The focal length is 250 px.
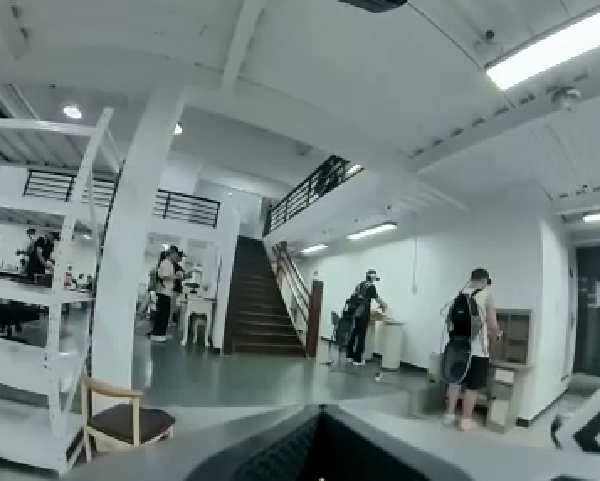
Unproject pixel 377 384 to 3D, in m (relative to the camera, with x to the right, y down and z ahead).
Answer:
(0.877, 1.622, 2.494)

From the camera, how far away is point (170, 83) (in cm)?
177.9

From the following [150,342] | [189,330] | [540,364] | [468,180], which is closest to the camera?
[540,364]

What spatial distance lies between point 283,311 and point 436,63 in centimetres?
396.9

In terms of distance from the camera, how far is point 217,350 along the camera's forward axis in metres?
3.258

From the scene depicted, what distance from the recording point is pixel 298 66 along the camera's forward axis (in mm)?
1823

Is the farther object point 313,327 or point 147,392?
point 313,327

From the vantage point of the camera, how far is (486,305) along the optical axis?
2.046 metres

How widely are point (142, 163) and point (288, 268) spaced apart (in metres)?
3.426

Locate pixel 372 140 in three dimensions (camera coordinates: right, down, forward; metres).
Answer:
(0.715, -1.031, 2.483)

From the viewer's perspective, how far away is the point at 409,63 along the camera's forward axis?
1.594 m

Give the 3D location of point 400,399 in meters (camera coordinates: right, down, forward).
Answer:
(1.049, 1.636, 2.181)

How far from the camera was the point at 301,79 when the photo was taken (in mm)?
1948

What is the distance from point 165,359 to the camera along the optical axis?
2491mm

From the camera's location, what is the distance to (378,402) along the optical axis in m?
2.072

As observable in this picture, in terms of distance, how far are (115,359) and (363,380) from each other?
2.503m

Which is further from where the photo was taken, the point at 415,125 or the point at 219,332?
the point at 219,332

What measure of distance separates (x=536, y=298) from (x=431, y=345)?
1584mm

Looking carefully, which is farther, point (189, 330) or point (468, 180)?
point (189, 330)

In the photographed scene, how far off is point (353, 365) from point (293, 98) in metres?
3.377

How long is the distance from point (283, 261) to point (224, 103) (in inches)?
127.86

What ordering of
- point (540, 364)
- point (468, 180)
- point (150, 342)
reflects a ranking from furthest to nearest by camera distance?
point (150, 342) > point (468, 180) > point (540, 364)

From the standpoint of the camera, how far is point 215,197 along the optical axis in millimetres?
6534
